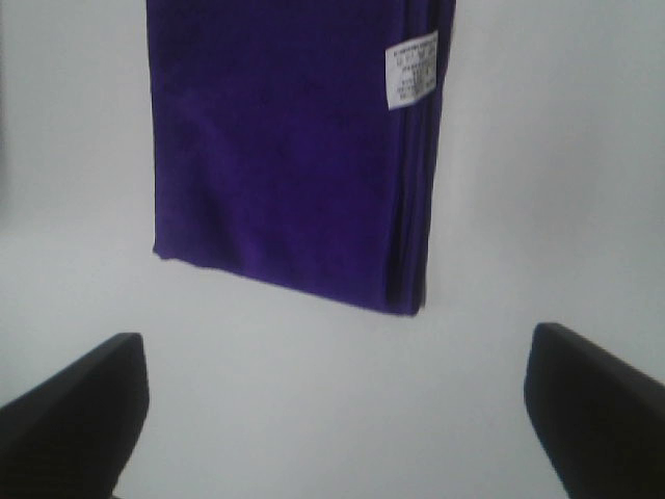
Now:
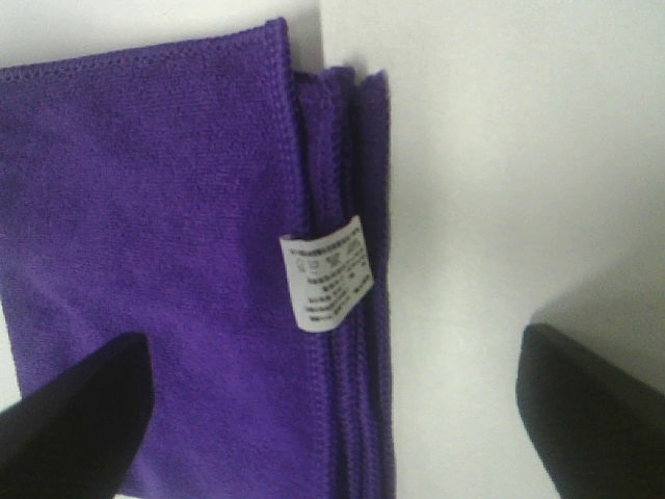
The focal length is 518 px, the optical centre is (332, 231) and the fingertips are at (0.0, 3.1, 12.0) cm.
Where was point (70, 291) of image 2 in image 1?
[216, 114]
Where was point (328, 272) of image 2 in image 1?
[417, 62]
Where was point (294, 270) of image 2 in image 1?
[393, 66]
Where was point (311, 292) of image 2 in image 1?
[404, 77]
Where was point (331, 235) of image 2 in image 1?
[422, 37]
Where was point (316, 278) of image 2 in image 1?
[409, 65]
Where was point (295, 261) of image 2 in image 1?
[396, 59]
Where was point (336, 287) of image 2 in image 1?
[418, 74]
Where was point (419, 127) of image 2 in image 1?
out of view
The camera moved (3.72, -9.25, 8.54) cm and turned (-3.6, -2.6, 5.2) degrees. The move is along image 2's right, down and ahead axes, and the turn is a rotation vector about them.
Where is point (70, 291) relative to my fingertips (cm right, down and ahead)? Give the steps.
Same point in image 1: (216, 114)
Lens distortion: small
Without the rotation = (216, 114) rotated by (3.6, 2.6, -5.2) degrees = (227, 91)
Shift in y = 91 - 291 = -200 px
Pixels from centre = 91 - 231 = -140 px
Depth = (focal length · move down - pixels from centre · move ahead) / shift = (518 · (-9.25) - (-140) · 8.54) / (-200) = (-4791.5 - (-1195.6)) / (-200) = -3595.9 / (-200) = 18.0 cm
Right of the camera ≈ -8.9 cm
Down from the camera ≈ 2.1 cm
Offset = (right, down, depth) - fingertips = (-8.9, 2.1, 18.0) - (0.0, 3.1, 12.0) = (-8.9, -1.0, 6.0) cm
Between the fingers? no
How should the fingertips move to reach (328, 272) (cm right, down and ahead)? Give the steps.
Same point in image 1: (417, 62)
Lens distortion: small
Without the rotation = (417, 62) rotated by (3.6, 2.6, -5.2) degrees = (426, 15)
Shift in y = 15 - 272 = -257 px
Pixels from centre = 15 - 231 = -216 px
Depth = (focal length · move down - pixels from centre · move ahead) / shift = (518 · (-9.25) - (-216) · 8.54) / (-257) = (-4791.5 - (-1844.64)) / (-257) = -2946.86 / (-257) = 11.5 cm
Right of the camera = (x - centre x) · depth / focal length = (328 - 332) · 11.5 / 518 = -0.1 cm
Down from the camera = (y - centre y) · depth / focal length = (272 - 231) · 11.5 / 518 = 0.9 cm
Offset = (right, down, depth) - fingertips = (-0.1, 0.9, 11.5) - (0.0, 3.1, 12.0) = (-0.1, -2.2, -0.5) cm
Between the fingers? no
